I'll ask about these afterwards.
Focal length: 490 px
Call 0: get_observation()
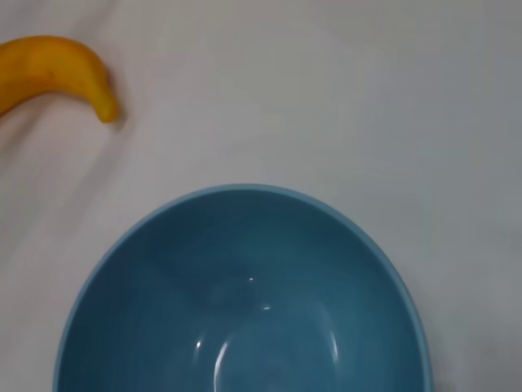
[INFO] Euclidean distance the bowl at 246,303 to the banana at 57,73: 19 centimetres
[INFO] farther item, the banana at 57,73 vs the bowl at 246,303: the banana
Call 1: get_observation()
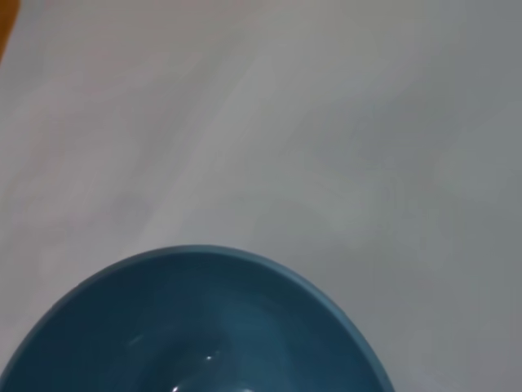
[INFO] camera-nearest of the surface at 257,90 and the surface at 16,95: the surface at 257,90
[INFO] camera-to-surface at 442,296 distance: 27 centimetres
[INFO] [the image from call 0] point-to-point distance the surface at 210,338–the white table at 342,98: 15 centimetres
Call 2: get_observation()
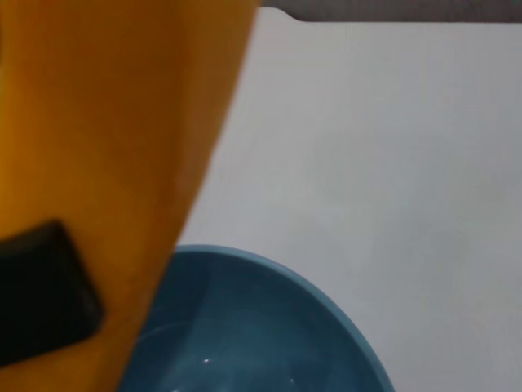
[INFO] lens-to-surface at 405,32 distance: 43 centimetres
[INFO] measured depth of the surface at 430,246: 30 centimetres
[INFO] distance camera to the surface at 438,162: 34 centimetres
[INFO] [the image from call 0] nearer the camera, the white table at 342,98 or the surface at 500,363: the surface at 500,363
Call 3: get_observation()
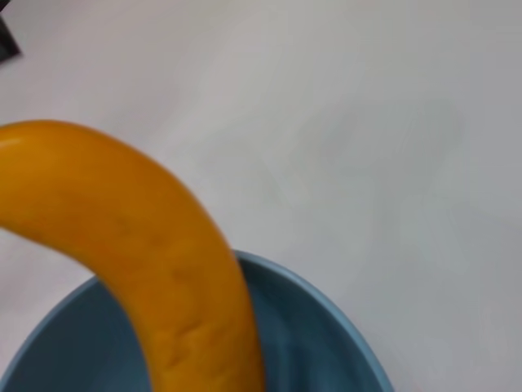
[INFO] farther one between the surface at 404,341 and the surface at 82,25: the surface at 82,25
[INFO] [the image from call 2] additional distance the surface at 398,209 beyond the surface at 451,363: 6 centimetres
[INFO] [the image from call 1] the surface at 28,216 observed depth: 39 centimetres
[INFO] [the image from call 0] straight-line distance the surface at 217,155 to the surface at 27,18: 21 centimetres
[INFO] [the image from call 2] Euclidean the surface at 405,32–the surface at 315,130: 13 centimetres
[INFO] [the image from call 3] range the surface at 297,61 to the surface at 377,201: 15 centimetres
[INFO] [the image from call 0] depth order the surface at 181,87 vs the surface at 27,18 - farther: the surface at 27,18
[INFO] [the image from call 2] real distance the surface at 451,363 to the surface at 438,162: 13 centimetres
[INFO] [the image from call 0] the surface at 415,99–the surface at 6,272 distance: 26 centimetres
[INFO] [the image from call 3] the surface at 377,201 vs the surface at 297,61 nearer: the surface at 377,201
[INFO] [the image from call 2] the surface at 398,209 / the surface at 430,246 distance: 3 centimetres
